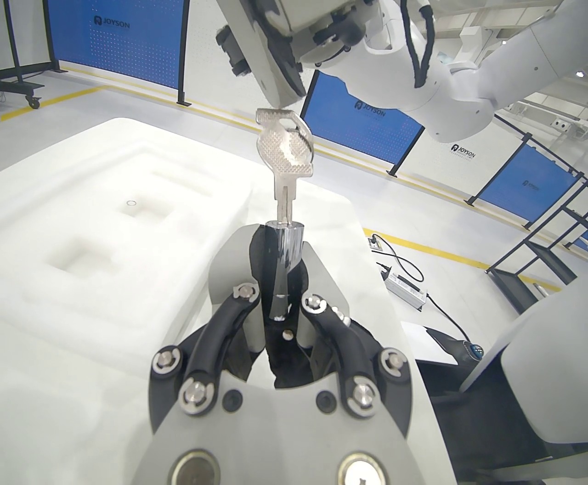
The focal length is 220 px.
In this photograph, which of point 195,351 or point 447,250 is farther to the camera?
point 447,250

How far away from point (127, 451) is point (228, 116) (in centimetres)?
313.7

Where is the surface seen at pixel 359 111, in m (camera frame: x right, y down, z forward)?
(0.934, -1.589, 2.544)

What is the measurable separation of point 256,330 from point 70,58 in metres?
3.892

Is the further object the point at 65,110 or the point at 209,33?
the point at 209,33

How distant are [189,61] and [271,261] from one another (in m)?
3.186

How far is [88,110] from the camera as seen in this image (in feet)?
5.801

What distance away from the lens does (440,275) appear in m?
1.570

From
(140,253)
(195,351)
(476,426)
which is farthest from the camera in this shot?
(476,426)

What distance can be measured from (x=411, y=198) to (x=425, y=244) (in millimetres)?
942

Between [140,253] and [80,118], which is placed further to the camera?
[80,118]

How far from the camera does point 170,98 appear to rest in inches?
100.55

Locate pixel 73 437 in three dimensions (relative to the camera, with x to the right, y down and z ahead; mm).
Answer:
(-140, 129, 130)

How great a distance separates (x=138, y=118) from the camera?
194.2 centimetres

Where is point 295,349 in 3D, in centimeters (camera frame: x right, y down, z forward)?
(0.7, 5.2, 10.8)

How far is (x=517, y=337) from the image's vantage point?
12.60 inches

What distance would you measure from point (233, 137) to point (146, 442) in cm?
253.4

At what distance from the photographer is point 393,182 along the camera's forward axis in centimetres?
276.5

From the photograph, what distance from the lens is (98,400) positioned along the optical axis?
150 mm

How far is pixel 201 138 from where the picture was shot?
2.026 meters

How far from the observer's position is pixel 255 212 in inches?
15.68

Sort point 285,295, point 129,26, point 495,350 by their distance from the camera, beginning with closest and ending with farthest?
1. point 285,295
2. point 495,350
3. point 129,26

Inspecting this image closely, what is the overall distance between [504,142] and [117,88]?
186.94 inches
